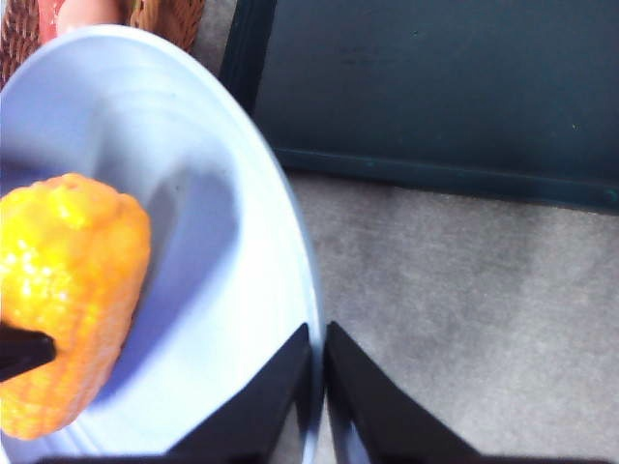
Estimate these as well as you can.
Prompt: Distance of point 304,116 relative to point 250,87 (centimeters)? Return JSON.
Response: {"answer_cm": 5.3}

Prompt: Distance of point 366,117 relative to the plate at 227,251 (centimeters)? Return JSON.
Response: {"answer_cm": 13.8}

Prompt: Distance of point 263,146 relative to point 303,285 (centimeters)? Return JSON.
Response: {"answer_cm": 3.5}

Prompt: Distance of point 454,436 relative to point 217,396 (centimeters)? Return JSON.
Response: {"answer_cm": 9.1}

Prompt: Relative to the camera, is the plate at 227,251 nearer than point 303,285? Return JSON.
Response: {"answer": false}

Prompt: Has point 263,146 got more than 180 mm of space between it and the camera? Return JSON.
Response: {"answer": false}

